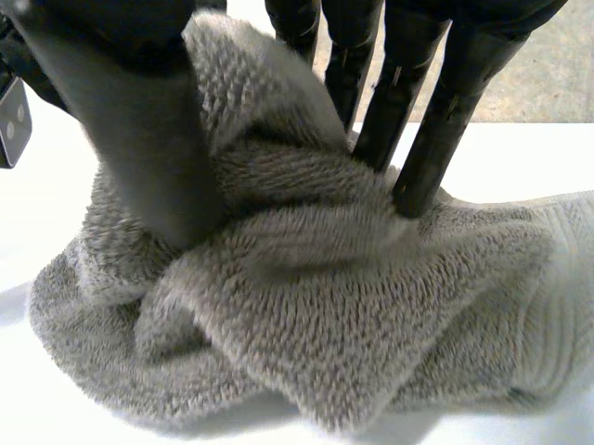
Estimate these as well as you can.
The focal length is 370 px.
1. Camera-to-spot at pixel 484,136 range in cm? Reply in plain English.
The distance from the camera to the spot at pixel 484,136 is 49.9 cm.
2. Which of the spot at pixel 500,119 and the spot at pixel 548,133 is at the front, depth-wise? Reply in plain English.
Between the spot at pixel 500,119 and the spot at pixel 548,133, the one closer to the camera is the spot at pixel 548,133.
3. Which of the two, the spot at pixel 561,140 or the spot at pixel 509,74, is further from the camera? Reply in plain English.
Between the spot at pixel 509,74 and the spot at pixel 561,140, the one that lies farther from the camera is the spot at pixel 509,74.
